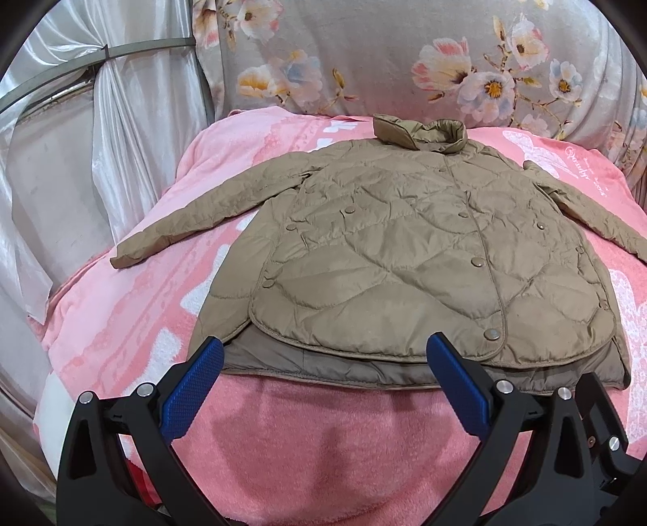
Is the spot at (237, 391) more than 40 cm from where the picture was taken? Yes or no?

No

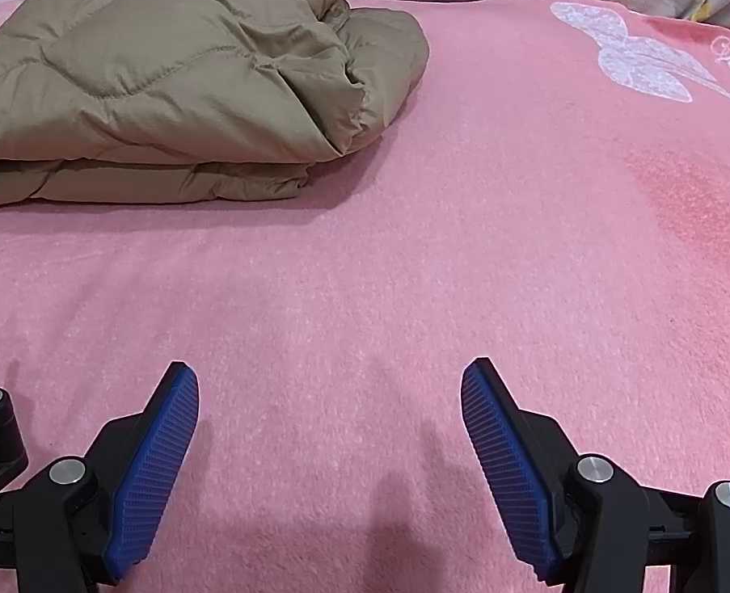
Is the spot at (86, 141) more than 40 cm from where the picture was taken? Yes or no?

No

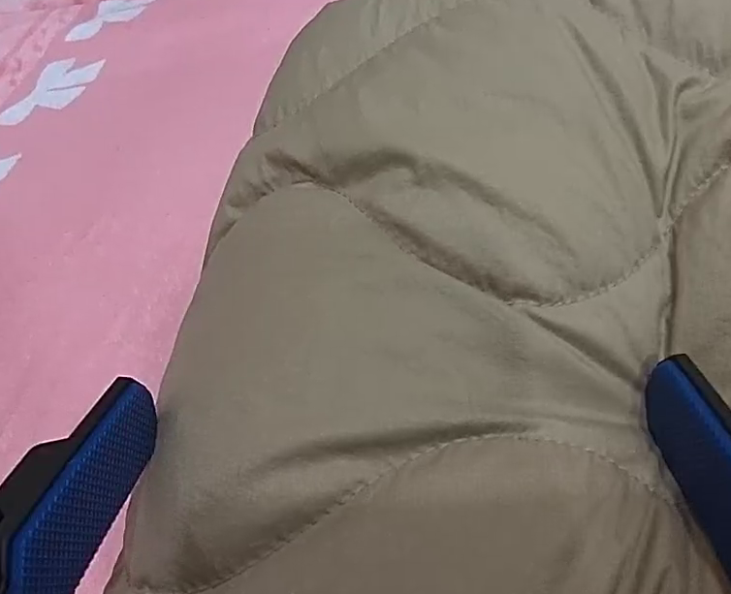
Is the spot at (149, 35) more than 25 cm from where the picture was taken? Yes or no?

Yes

